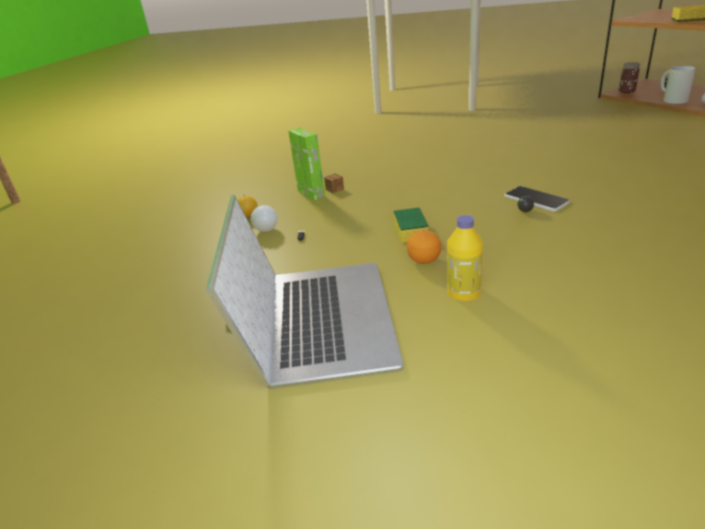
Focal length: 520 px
From the camera's viewpoint, the closer of the laptop at pixel x=301, y=313 and the block at pixel x=334, y=183 is the laptop.
From the camera's viewpoint, the closer of point x=314, y=176 and the sponge at pixel x=409, y=223 is the sponge at pixel x=409, y=223.
From the camera's viewpoint, the closer of point x=522, y=436 and the bottle at pixel x=465, y=260 is point x=522, y=436.
